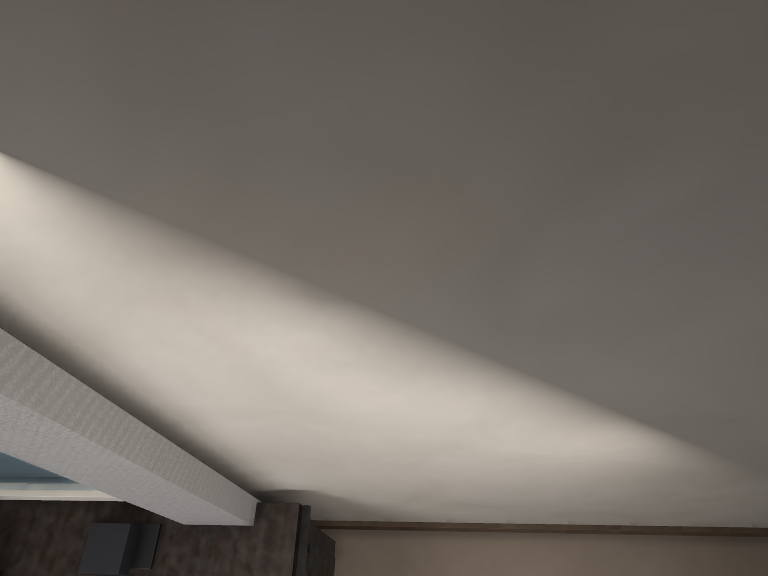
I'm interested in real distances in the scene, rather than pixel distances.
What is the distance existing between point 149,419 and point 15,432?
1.066 feet

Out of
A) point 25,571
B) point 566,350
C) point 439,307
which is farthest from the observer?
point 25,571

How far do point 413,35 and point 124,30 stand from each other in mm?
221

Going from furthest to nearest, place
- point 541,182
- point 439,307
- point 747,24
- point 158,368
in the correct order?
point 158,368 → point 439,307 → point 541,182 → point 747,24

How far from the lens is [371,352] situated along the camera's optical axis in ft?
2.998

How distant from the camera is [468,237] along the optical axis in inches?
25.19

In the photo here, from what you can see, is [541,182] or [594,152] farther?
[541,182]

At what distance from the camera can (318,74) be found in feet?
1.503

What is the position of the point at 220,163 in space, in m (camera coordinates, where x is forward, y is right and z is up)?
(0.550, -0.161, 0.122)

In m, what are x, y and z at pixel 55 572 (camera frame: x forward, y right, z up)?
(1.747, -1.024, -0.887)

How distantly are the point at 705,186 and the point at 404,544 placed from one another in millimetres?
2175

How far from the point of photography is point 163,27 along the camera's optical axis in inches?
16.79

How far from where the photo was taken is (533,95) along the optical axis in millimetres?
469

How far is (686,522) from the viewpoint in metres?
2.122

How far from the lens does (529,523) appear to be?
7.400 feet

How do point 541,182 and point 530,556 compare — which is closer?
point 541,182

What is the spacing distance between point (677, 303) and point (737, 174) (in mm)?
252

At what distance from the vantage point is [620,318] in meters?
0.790

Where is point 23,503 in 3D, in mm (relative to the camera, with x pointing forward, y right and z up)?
(1874, -1205, -720)

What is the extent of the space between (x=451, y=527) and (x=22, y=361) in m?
1.881

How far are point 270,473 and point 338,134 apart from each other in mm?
1374

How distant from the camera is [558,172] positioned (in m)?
0.546

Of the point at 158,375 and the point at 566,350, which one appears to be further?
the point at 158,375
